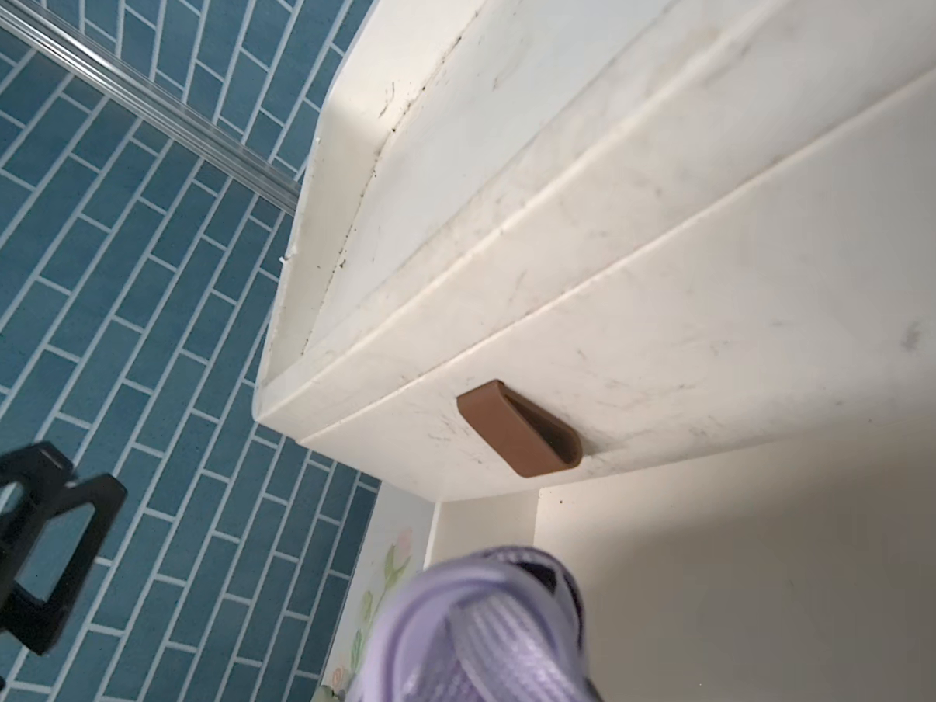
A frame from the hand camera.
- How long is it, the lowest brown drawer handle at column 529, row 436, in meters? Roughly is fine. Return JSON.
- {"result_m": 0.04}
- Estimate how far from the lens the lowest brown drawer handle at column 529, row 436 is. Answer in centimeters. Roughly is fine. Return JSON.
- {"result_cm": 15}
